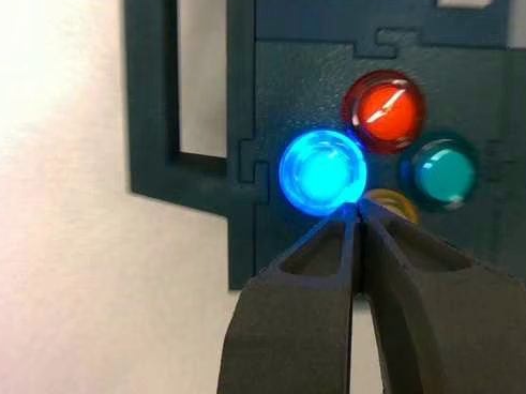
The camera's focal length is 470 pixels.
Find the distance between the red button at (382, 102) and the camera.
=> About 0.171 m from the camera.
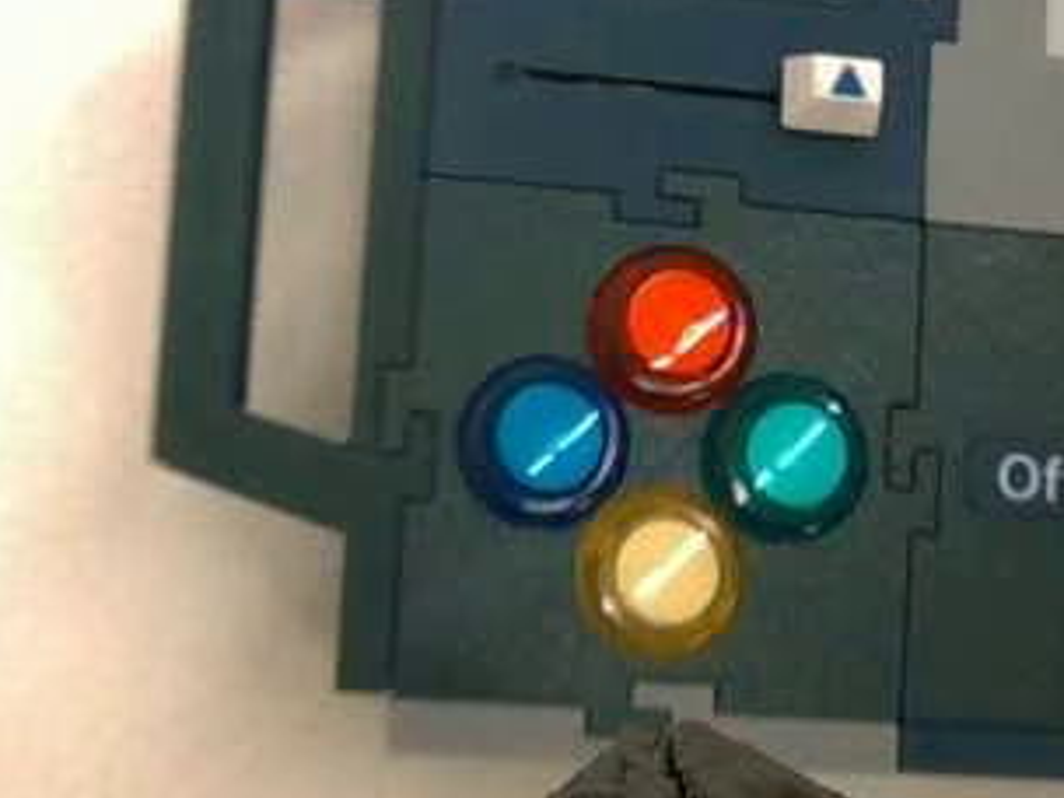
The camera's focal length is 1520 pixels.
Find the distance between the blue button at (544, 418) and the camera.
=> About 0.281 m from the camera.
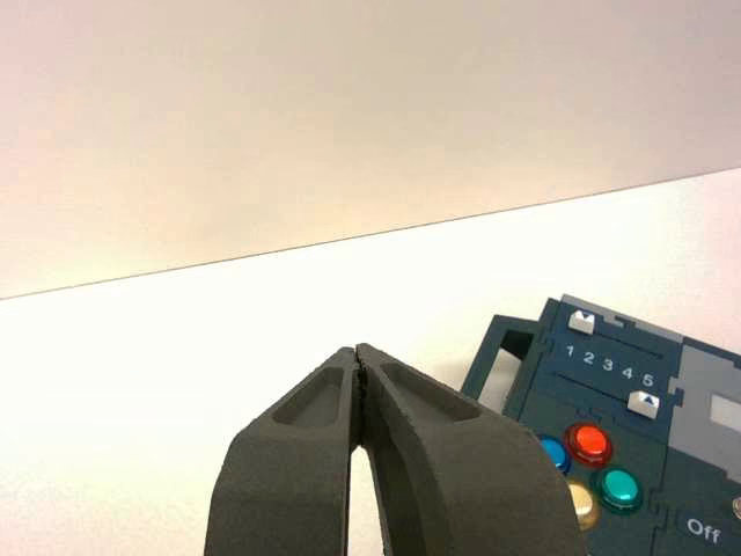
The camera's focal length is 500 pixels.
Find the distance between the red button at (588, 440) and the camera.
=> About 0.354 m from the camera.
